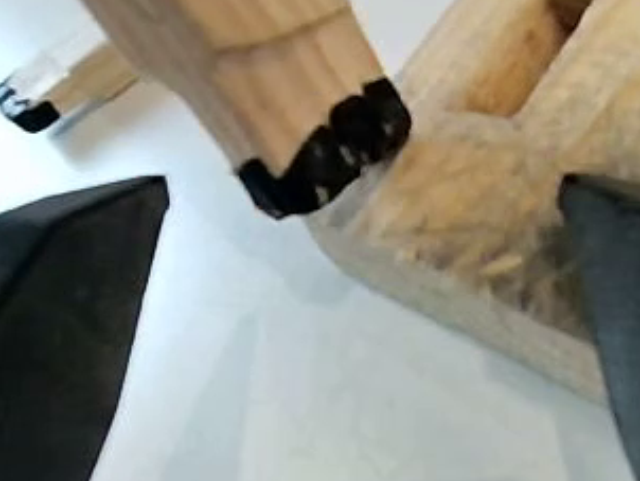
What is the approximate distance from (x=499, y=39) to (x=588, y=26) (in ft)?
0.06

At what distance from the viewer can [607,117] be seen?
0.10 metres

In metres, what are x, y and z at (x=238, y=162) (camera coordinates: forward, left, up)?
(0.109, 0.014, 0.013)

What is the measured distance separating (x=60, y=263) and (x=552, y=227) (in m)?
0.07

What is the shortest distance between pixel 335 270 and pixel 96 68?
0.468ft

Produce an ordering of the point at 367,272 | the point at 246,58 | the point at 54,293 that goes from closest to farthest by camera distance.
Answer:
the point at 54,293 < the point at 246,58 < the point at 367,272

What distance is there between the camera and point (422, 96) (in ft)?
0.42

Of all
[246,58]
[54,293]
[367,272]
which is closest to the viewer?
[54,293]

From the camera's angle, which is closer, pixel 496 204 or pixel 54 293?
pixel 54 293

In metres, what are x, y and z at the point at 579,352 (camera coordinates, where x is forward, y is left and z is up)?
(0.097, -0.039, -0.017)

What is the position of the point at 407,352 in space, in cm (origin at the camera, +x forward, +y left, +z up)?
(13.0, -1.8, -2.2)

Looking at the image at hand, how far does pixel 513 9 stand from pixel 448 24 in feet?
0.05

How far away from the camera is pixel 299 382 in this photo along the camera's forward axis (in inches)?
5.39

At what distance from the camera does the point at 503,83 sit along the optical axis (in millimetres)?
125

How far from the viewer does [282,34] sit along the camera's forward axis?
0.331 ft

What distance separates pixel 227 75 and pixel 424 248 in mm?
44

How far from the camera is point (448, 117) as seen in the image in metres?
0.12

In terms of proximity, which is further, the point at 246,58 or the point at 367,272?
the point at 367,272

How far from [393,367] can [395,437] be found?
13 mm

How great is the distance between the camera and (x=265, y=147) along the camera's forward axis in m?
0.10

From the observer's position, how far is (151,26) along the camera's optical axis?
10.1cm

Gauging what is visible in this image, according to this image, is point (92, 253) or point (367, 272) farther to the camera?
point (367, 272)

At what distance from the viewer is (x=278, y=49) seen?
0.333ft
